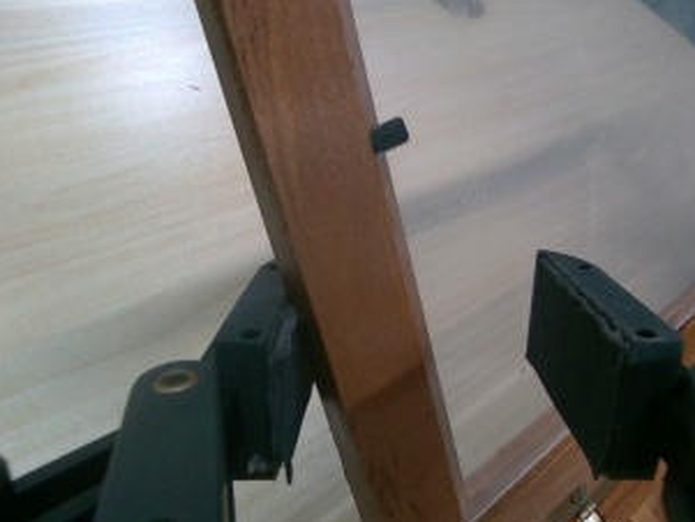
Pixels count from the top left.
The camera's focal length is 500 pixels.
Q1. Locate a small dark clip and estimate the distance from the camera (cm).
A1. (389, 137), 8.0 cm

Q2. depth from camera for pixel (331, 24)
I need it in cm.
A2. 7.5

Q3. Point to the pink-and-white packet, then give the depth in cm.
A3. Not in this picture.

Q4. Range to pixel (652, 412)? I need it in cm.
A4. 6.8

